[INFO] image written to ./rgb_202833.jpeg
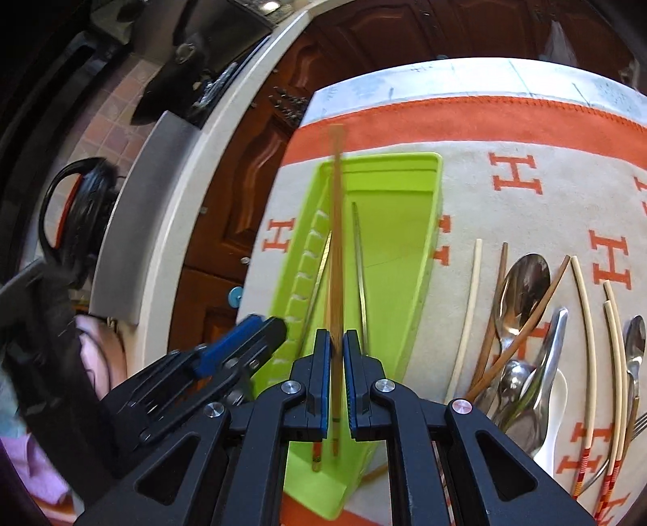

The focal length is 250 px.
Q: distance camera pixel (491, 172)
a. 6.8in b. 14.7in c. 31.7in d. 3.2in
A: a
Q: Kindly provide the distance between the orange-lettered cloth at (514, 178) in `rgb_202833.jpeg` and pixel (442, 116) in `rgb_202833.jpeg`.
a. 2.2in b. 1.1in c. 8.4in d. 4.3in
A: d
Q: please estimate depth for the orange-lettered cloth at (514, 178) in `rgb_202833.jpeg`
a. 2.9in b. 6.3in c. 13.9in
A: b
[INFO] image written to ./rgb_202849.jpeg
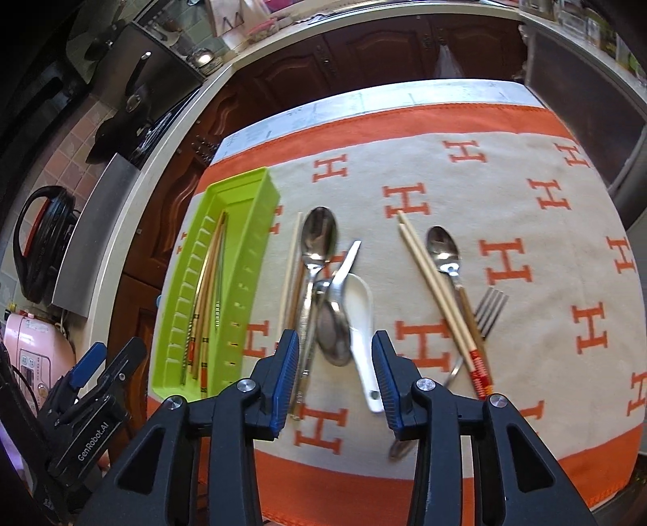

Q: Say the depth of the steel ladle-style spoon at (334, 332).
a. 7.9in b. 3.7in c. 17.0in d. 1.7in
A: a
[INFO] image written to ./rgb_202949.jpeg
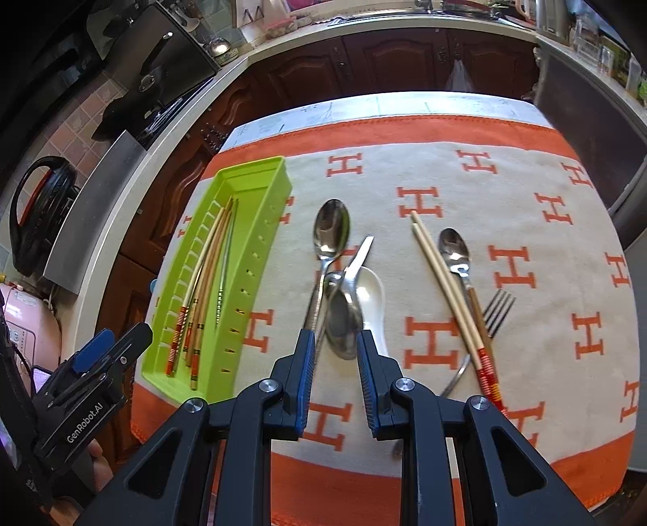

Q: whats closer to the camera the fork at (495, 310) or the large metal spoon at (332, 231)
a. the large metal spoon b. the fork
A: b
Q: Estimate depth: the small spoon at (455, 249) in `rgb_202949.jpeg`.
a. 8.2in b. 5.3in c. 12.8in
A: a
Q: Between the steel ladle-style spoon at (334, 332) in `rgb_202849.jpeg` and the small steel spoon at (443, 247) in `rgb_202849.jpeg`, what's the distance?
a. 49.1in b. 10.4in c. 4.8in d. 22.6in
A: c
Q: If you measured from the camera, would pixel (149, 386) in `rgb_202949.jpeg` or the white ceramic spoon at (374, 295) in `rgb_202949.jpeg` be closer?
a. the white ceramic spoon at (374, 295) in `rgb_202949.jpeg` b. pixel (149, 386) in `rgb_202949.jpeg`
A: a
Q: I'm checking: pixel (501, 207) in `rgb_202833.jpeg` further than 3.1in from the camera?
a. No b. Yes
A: b
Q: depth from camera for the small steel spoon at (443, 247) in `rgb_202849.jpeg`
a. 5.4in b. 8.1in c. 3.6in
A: b
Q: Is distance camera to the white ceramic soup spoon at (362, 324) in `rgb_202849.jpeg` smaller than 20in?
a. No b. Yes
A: b
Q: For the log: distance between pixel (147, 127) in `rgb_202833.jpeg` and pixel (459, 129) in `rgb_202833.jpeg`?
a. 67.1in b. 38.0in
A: b
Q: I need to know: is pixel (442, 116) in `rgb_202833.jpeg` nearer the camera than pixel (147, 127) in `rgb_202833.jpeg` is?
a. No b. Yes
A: b
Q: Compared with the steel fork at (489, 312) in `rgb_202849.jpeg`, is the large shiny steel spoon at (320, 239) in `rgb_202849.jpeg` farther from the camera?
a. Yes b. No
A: a
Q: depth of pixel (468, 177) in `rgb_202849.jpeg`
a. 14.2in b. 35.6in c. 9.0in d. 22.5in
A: c
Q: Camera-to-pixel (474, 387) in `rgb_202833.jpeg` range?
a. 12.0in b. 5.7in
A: b
